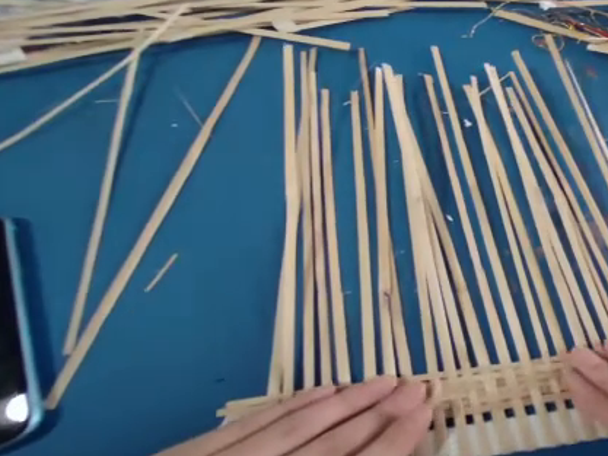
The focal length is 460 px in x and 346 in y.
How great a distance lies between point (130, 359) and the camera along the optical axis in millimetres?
273

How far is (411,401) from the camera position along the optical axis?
0.703 ft

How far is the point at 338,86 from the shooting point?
33.9 centimetres

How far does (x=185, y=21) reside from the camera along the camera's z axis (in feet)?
1.27

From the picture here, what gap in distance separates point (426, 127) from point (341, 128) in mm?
58

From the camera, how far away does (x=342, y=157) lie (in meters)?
0.31

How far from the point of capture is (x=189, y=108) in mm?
354

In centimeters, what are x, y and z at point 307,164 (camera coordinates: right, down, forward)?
(0.3, -5.3, 30.4)

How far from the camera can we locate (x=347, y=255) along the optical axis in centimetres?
27.0

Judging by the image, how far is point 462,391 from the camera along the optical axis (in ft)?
0.71

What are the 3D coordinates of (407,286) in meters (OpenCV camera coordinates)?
(0.055, 0.042, 0.251)

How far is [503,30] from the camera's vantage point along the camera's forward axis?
0.34 meters

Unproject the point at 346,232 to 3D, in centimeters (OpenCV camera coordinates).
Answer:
(2.5, 0.3, 27.8)
